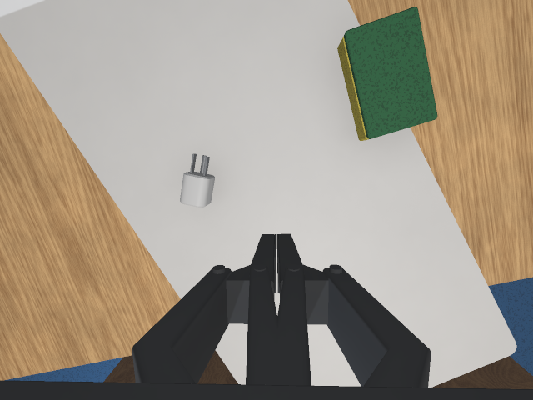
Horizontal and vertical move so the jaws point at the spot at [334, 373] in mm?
right: 68 millimetres / down: 188 millimetres
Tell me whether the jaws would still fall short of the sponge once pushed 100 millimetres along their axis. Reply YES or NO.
NO
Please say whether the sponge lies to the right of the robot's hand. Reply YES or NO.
YES
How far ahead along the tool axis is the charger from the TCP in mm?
about 75 millimetres
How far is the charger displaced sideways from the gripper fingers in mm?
left: 71 millimetres
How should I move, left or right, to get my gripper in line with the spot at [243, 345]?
left
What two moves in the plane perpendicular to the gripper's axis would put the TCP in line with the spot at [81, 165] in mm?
left: 207 millimetres / up: 49 millimetres
